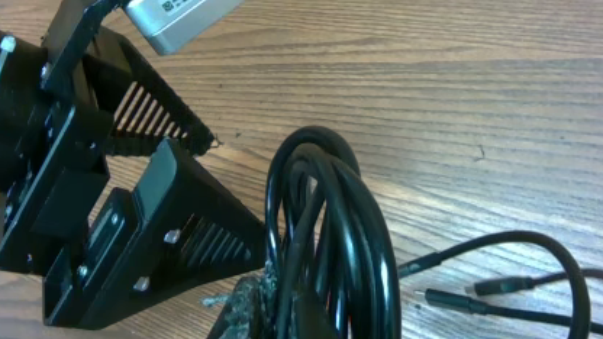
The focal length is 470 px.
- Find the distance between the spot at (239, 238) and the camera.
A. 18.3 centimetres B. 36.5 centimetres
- A.
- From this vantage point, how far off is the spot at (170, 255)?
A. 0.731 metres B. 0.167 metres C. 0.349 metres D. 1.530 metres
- B.
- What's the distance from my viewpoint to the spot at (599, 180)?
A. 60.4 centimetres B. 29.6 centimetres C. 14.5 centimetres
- B.
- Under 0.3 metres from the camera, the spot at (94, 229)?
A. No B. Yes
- B.
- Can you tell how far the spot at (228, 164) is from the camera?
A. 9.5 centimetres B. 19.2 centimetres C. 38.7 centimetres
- C.
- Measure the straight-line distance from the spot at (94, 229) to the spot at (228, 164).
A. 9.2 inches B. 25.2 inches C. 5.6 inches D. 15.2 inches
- A.
